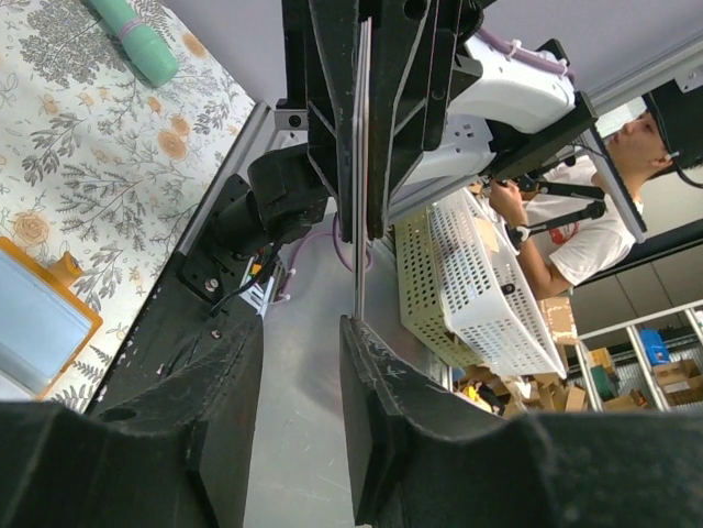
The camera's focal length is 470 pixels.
Verify: pixel (113,395) has smaller depth from the camera than pixel (224,501). Answer yes or no. no
How much more remote from the camera is pixel (483,260) than pixel (299,328)? Use m. Round it. Answer in a sentence. Relative to the camera, pixel (483,260) is deeper than pixel (299,328) by 0.16 metres.
Tell me the distance between pixel (215,230) and pixel (483,260). Use m. Round it. Answer in a sentence. The direct distance between pixel (215,230) and pixel (483,260) works out to 0.43 metres.
Kindly provide the distance between pixel (246,316) and pixel (299,328). Use m. Round it. Answer in a sentence. The 3D distance between pixel (246,316) and pixel (299,328) comes to 0.09 metres.
When you look at this photo, can you tell me which of the two, pixel (345,66) or pixel (215,230), is positioned farther away from the camera that took it? Answer in a sentence. Of pixel (345,66) and pixel (215,230), the more remote from the camera is pixel (215,230).
If I drew a straight line from pixel (345,66) to pixel (224,501), how long would it be? Use m. Round it. Answer in a sentence. Measured in 3D, the distance from pixel (345,66) to pixel (224,501) is 0.14 metres.
How far away from the viewer does pixel (246,316) sit? Use m. Round it. Answer in a sentence. In this image, the depth of pixel (246,316) is roughly 0.53 metres.
